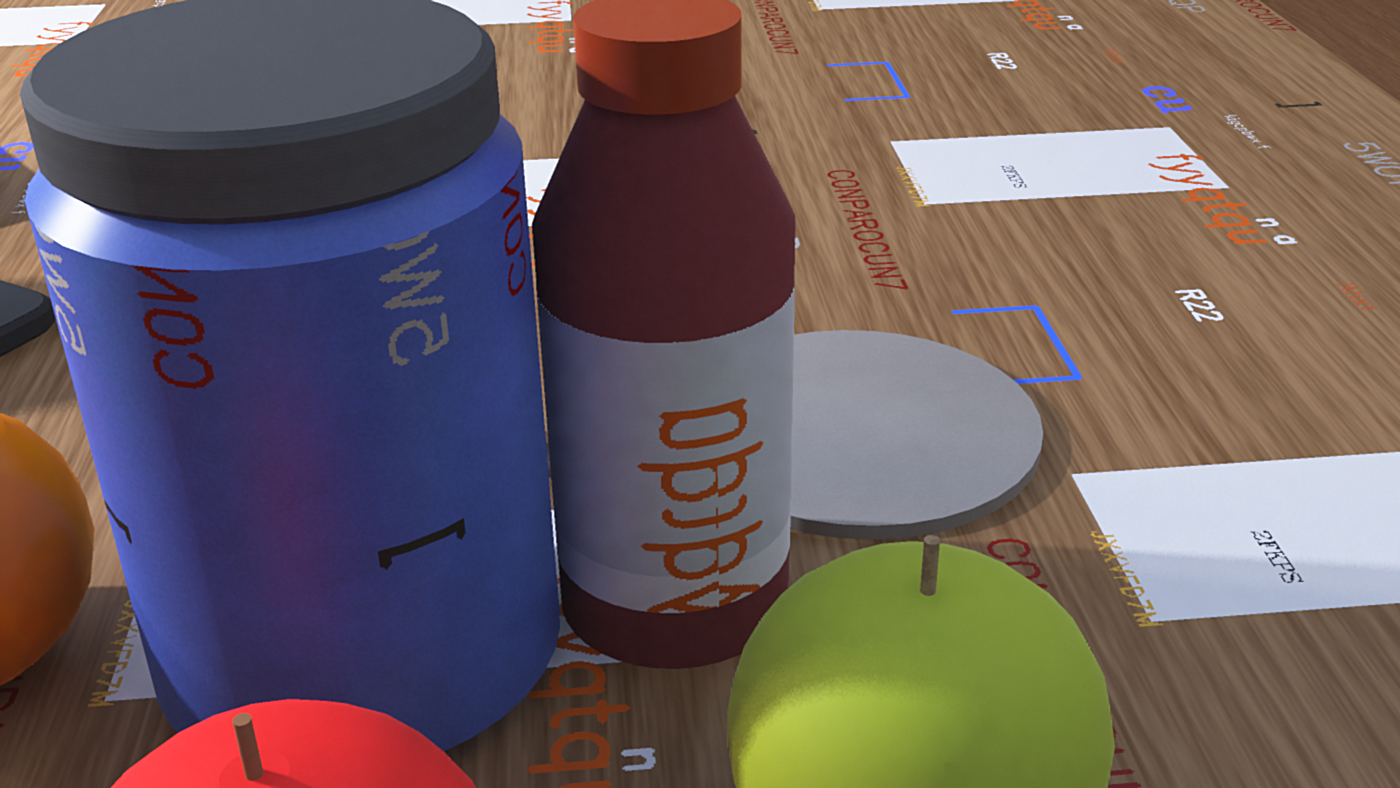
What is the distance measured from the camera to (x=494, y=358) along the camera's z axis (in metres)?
0.263

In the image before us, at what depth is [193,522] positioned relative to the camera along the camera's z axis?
257 millimetres

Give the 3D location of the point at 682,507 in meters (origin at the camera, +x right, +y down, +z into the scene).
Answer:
(-0.003, 0.022, 0.297)

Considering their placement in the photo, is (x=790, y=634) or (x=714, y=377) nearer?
(x=790, y=634)

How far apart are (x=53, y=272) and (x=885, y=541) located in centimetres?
19.1

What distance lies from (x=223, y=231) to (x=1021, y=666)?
139 millimetres

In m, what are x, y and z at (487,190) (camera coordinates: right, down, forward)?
(-0.035, -0.034, 0.252)

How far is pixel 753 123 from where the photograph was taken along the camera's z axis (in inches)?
22.92

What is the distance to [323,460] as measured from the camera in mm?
249

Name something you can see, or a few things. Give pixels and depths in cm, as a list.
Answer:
- coaster (903, 436): 38.5 cm

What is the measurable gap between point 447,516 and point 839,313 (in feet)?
0.681

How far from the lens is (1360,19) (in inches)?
124.38

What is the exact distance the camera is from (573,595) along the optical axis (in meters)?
0.322

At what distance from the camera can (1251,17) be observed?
2.243ft

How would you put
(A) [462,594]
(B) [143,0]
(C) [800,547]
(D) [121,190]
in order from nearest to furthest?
(D) [121,190] → (A) [462,594] → (C) [800,547] → (B) [143,0]

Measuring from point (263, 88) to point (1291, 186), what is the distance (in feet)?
1.293

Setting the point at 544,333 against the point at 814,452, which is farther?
the point at 814,452

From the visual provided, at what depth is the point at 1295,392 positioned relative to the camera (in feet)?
1.340
